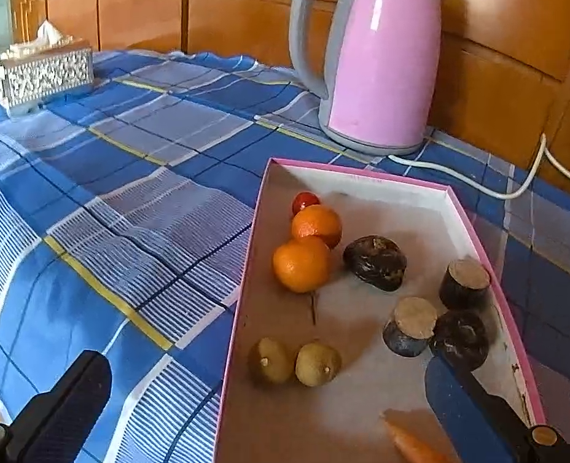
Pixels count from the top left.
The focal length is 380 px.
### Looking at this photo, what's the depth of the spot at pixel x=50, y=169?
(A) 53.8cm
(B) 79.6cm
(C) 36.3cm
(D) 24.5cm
(C)

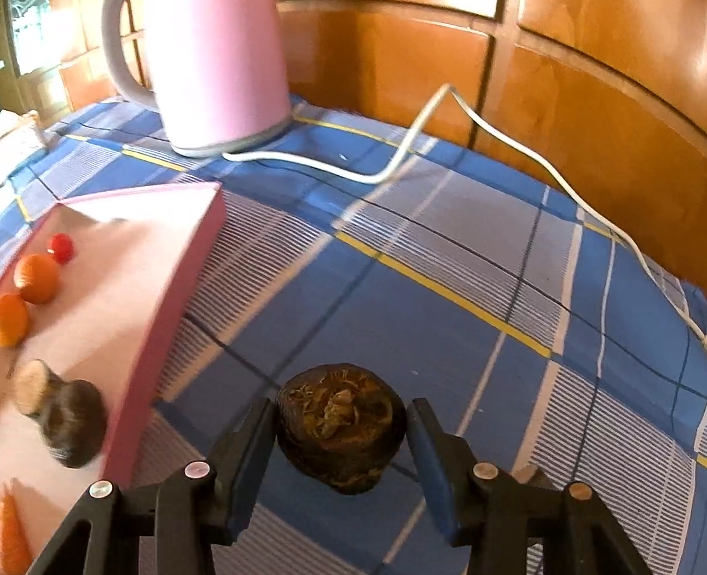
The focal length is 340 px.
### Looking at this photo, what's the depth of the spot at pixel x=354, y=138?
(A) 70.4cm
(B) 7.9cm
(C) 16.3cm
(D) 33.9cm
(D)

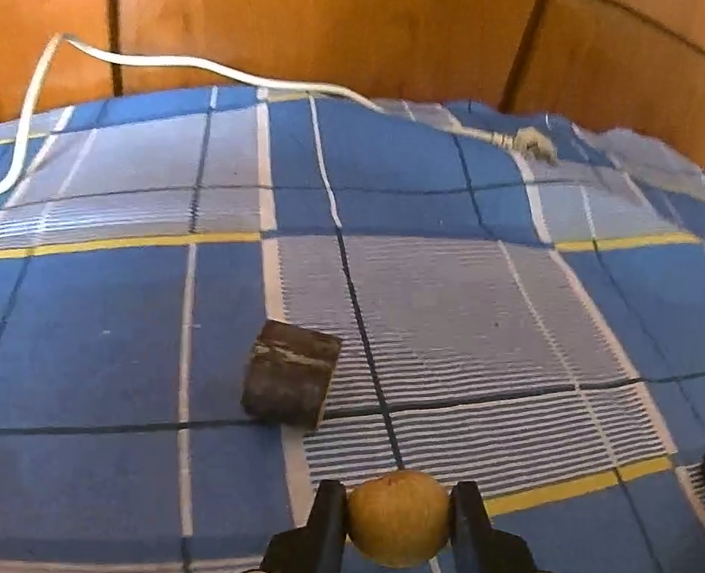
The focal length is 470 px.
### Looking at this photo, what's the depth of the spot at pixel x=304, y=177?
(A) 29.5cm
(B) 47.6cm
(A)

